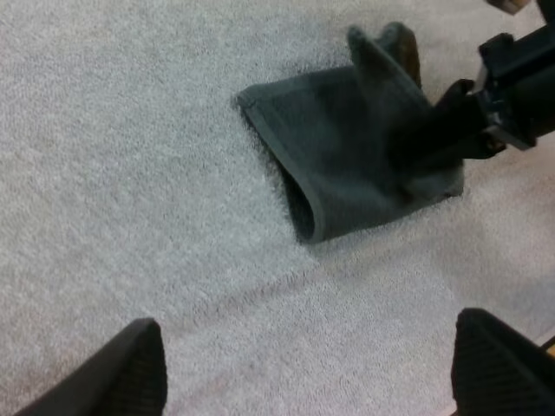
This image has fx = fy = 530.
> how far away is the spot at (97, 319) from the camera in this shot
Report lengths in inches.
Somewhere near 12.1 inches.
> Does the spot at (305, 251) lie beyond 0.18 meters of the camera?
yep
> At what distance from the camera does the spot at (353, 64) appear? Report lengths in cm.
The depth is 44.7 centimeters.
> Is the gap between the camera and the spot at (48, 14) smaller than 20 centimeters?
nope
